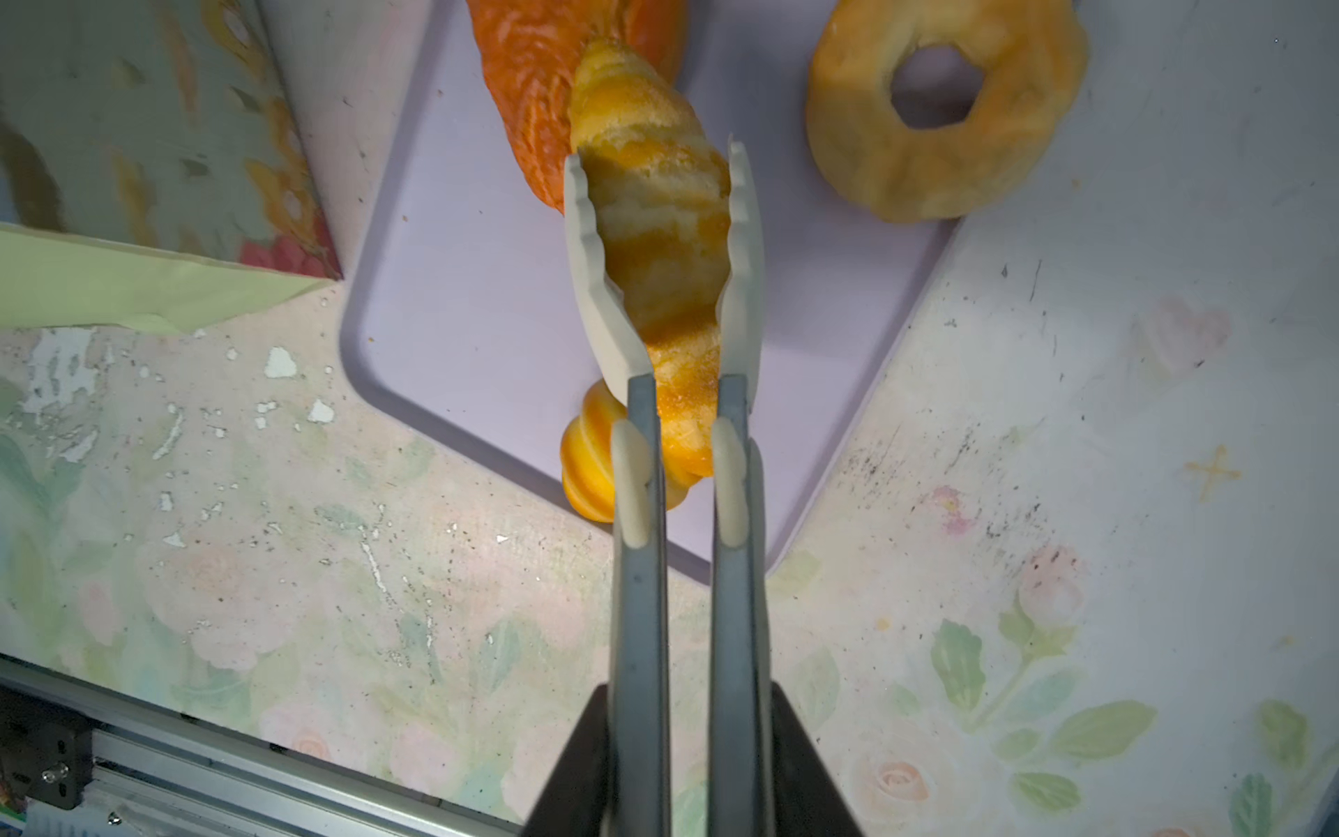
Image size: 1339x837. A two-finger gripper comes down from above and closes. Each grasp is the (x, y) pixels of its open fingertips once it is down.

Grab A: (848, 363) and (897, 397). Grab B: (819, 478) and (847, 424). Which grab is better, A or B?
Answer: A

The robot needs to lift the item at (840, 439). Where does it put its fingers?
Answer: [[805, 441], [861, 462]]

